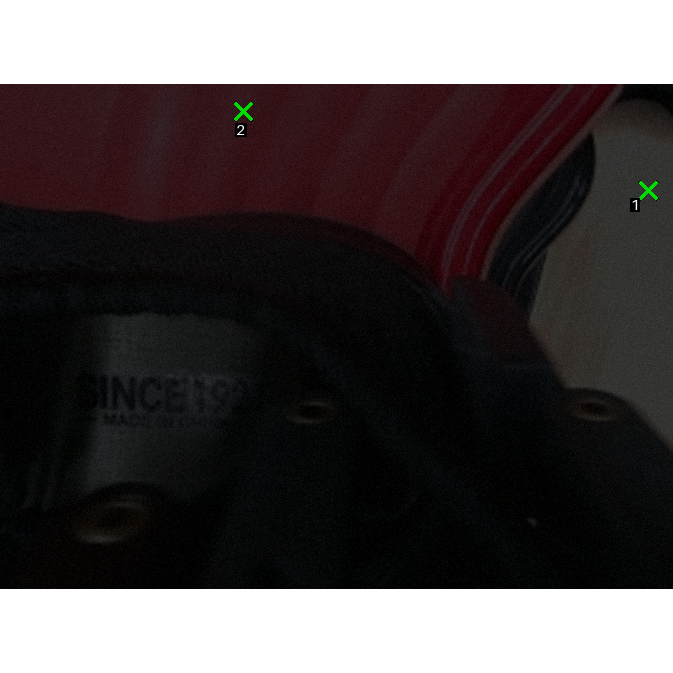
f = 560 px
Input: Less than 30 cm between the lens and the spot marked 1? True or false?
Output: false
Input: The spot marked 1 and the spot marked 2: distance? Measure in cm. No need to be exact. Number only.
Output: 38
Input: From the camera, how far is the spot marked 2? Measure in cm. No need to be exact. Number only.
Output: 15
